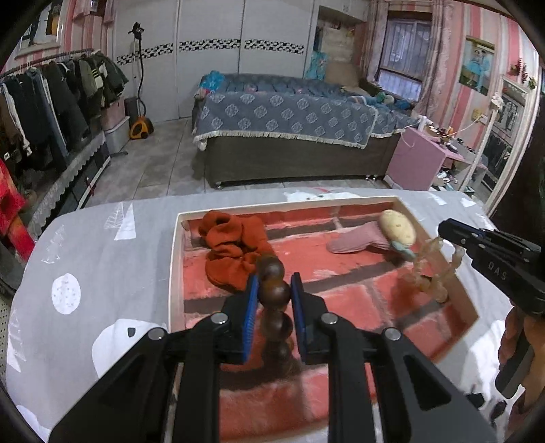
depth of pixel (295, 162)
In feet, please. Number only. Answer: 5.1
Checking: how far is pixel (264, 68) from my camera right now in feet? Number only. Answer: 8.4
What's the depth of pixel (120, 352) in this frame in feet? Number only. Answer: 0.4
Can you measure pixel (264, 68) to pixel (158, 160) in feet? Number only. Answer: 6.9
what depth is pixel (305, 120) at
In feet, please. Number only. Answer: 4.3
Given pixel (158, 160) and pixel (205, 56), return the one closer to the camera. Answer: pixel (158, 160)
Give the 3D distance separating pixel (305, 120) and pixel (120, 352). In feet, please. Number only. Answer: 4.9
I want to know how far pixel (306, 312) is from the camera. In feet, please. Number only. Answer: 0.3
